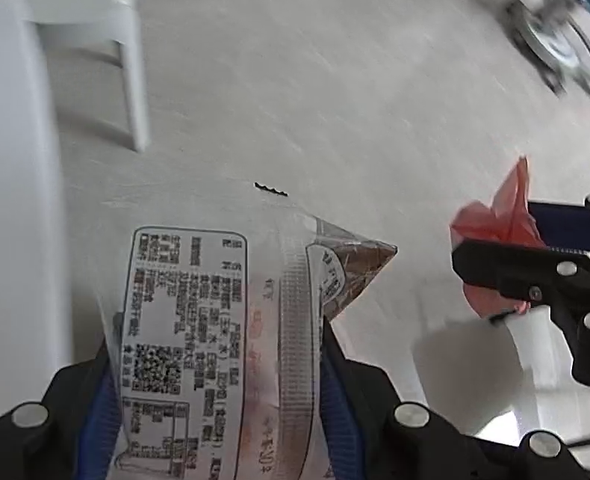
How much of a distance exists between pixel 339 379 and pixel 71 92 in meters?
1.181

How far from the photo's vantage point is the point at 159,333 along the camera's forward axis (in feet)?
0.289

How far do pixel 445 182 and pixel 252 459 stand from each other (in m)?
1.310

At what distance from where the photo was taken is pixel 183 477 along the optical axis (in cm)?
8.5

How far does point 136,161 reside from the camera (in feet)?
3.367

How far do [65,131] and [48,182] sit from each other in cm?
91.8

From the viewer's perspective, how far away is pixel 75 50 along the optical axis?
3.574ft

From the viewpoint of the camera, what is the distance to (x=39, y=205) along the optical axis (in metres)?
0.208

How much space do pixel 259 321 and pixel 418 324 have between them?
1.072 meters

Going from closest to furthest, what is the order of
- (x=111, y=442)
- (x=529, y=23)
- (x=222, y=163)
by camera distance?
(x=111, y=442)
(x=222, y=163)
(x=529, y=23)

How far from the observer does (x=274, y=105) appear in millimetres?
1209

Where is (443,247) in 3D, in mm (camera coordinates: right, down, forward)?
(406, 22, 1214)

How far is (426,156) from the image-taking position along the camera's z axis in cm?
131.3

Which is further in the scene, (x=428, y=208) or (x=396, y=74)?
(x=396, y=74)

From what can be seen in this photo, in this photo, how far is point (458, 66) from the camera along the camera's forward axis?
5.095 feet

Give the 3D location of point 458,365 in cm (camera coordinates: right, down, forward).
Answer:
(43.0, 31.9, 110.7)

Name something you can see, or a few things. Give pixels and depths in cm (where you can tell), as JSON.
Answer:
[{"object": "clear snack wrapper", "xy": [205, 355]}, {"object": "pink paper", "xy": [500, 213], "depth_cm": 16.9}]

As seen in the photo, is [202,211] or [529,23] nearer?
[202,211]
